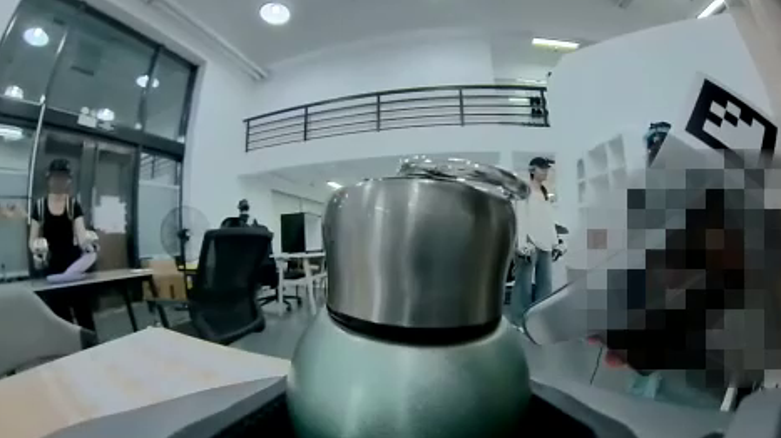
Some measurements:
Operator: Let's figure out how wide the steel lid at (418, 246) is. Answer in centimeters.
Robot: 6.7 centimeters
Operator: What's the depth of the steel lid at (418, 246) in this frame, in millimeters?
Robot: 79 millimeters
